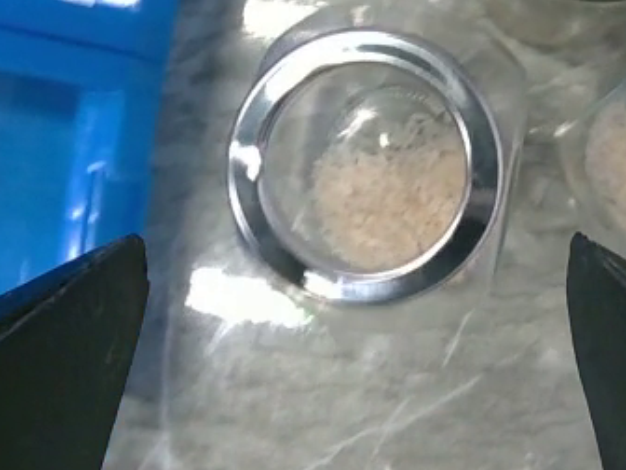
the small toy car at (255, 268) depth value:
no small toy car in this image
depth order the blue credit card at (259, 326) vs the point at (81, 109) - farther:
can't see any blue credit card
